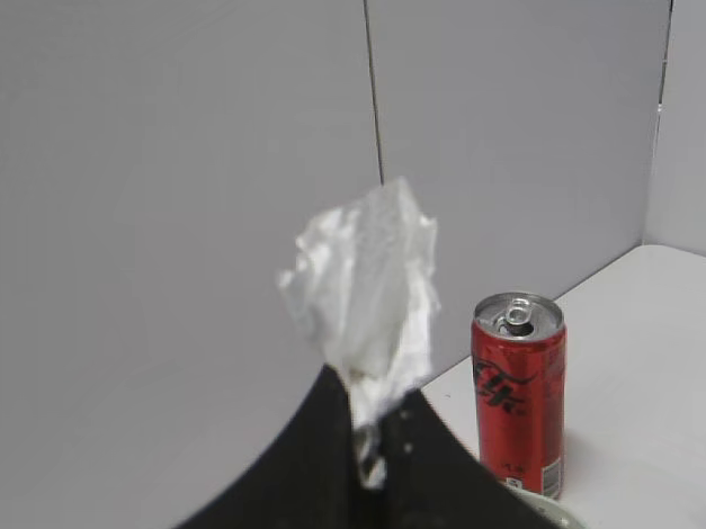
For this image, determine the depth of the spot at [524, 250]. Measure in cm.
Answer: Estimated at 53.8 cm.
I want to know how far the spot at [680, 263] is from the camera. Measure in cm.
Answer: 62.0 cm or so.
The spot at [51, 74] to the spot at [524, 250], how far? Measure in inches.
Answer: 16.6 in
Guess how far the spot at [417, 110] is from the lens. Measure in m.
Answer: 0.409 m, roughly.
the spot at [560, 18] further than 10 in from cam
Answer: yes
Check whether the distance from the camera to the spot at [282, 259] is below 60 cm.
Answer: yes
